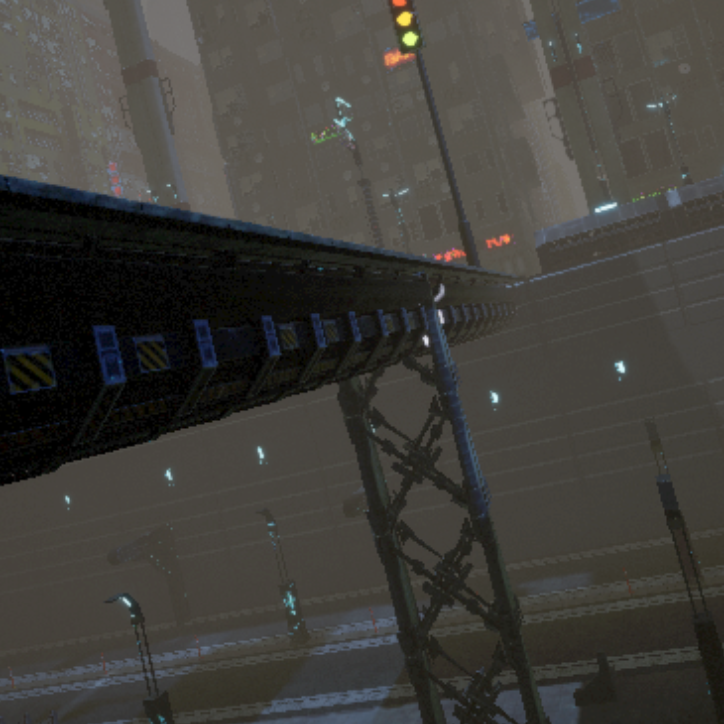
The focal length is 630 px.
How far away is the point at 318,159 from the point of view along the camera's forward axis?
4120 centimetres

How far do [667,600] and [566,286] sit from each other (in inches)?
493

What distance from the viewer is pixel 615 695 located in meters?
17.0

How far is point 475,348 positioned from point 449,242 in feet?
41.5

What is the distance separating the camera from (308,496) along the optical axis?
32.3m

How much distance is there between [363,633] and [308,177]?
28714mm

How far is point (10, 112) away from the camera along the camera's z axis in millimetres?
67875

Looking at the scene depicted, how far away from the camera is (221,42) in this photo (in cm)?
4297

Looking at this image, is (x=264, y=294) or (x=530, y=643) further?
(x=530, y=643)

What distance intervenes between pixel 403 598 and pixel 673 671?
7.91 m

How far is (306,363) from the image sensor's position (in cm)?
965

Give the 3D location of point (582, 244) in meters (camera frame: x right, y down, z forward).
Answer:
(9.82, -5.23, 26.64)

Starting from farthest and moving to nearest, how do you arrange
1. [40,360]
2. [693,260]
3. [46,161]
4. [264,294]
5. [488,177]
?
1. [46,161]
2. [488,177]
3. [693,260]
4. [264,294]
5. [40,360]

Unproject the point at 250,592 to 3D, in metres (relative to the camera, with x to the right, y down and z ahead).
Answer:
(-5.15, 11.16, 34.31)

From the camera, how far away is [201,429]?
113 feet

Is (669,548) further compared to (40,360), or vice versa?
(669,548)

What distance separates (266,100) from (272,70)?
208 centimetres

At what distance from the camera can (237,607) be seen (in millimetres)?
34709

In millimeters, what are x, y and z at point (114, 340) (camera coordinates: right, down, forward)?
(-2152, -242, 6076)

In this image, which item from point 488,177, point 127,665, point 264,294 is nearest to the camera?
point 264,294

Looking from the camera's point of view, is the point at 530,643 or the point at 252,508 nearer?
the point at 530,643

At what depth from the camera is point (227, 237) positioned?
7.49 meters

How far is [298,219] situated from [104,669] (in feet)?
88.5
